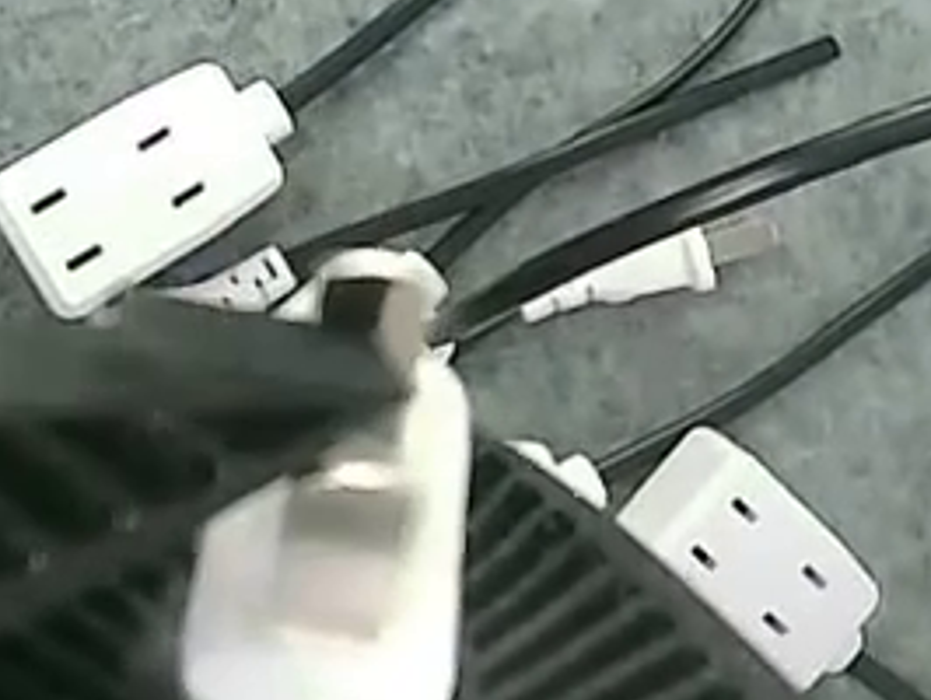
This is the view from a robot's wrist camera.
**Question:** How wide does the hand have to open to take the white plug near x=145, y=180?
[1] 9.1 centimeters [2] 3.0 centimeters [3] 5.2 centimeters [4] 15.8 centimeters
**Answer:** 2

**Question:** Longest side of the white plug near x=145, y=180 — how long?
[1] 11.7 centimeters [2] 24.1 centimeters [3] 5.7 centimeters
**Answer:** 3

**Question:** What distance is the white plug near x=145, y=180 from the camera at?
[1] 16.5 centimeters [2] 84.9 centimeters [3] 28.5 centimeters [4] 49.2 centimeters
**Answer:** 3

